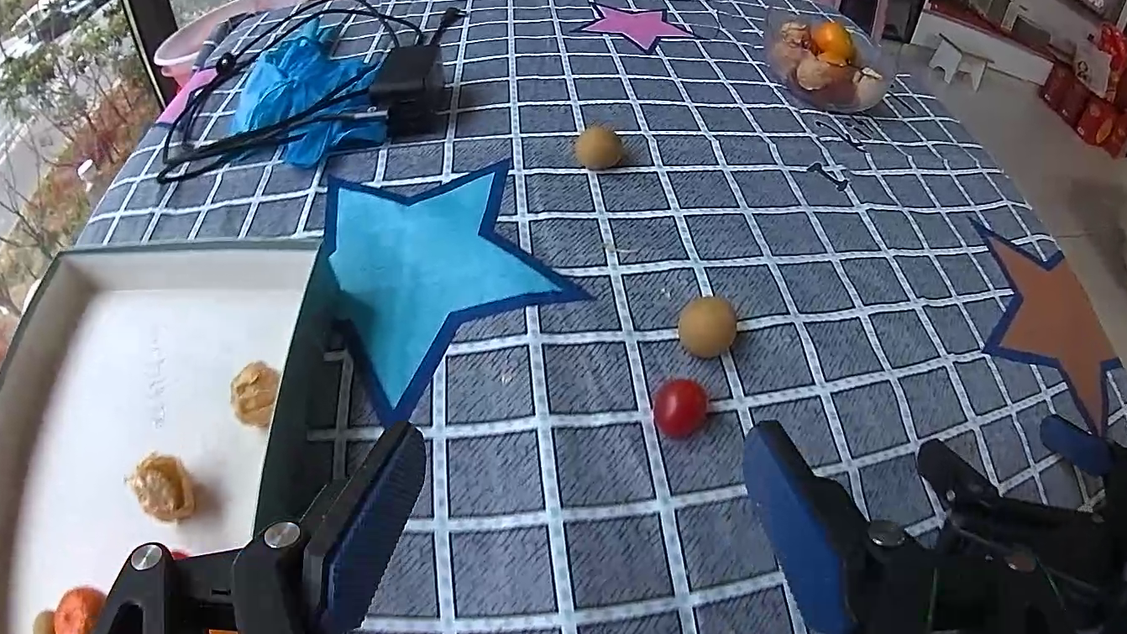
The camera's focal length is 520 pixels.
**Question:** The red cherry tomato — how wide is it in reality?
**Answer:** 0.9 inches

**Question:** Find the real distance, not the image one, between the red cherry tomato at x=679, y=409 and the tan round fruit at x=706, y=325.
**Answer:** 1.6 inches

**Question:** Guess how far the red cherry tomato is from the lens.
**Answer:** 7.6 inches

